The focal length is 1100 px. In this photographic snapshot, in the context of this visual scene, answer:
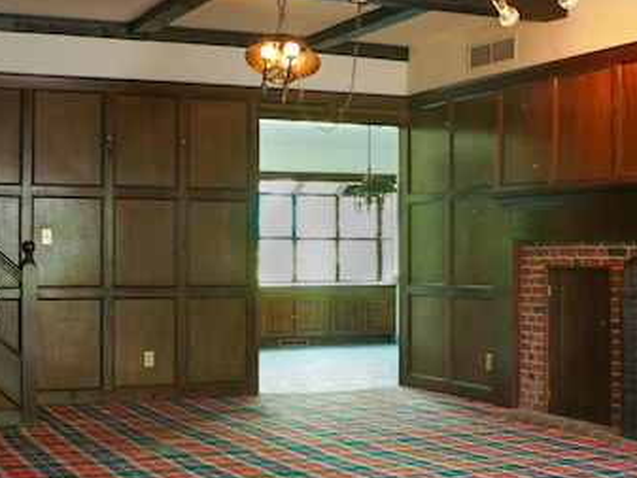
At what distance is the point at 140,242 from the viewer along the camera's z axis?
9306 mm

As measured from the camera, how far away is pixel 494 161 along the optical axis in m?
8.90

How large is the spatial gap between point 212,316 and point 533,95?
10.9 ft

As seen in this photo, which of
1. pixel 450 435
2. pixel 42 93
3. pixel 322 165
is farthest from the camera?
pixel 322 165

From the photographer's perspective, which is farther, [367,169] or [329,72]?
[367,169]

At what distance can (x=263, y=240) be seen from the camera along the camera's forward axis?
15.5 m

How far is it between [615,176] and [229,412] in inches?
133

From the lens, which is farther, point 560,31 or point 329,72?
point 329,72

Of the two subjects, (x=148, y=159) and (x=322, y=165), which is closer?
(x=148, y=159)

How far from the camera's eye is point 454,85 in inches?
369

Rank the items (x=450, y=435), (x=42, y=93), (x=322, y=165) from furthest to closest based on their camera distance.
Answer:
(x=322, y=165), (x=42, y=93), (x=450, y=435)

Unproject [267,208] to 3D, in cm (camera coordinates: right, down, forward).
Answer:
(-72, -43, 1554)

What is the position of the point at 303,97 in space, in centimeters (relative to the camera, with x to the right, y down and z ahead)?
(-13, -126, 981)

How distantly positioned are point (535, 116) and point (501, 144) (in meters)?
0.50

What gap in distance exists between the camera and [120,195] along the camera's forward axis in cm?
923

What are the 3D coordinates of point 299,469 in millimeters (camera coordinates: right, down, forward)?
(-106, 1294, 6246)

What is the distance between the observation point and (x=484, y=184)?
9.03 metres

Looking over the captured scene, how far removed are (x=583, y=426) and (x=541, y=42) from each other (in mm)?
2849

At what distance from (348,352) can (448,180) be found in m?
4.78

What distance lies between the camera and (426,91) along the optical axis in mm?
9813

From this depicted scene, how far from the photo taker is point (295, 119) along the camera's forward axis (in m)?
10.1

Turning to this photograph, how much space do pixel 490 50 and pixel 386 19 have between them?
1057 millimetres

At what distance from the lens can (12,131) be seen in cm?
889
